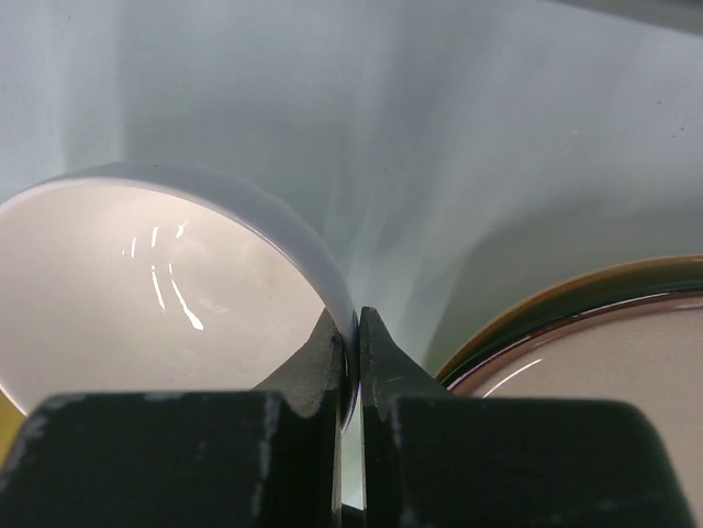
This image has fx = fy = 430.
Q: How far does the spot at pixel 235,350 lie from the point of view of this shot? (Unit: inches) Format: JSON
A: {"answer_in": 6.7}
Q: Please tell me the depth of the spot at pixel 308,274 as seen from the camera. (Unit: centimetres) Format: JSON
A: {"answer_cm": 11.0}
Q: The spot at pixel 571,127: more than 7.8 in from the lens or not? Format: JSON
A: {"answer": false}
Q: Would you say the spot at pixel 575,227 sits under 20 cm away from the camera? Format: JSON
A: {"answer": true}
